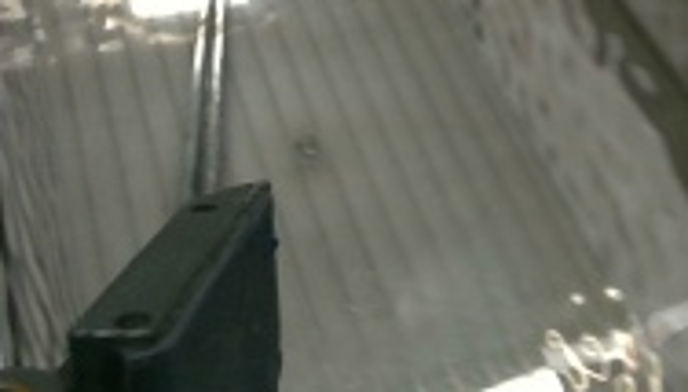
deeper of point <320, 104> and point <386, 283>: point <320, 104>
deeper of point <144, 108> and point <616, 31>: point <144, 108>
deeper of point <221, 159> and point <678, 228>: point <221, 159>
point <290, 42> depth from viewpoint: 284mm
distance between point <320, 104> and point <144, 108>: 56mm
